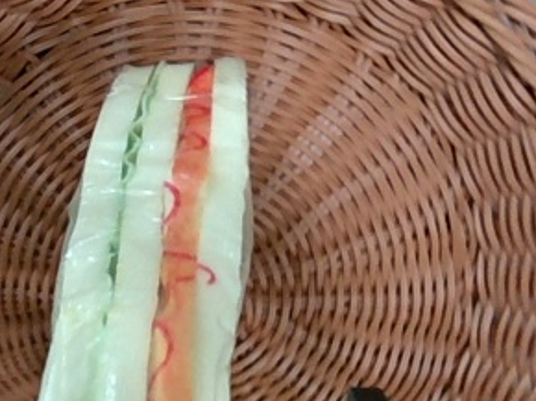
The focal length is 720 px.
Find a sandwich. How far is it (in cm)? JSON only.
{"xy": [148, 311], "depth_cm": 18.8}
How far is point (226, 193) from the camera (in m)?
0.21
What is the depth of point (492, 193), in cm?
25.8
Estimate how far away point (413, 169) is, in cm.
26.7
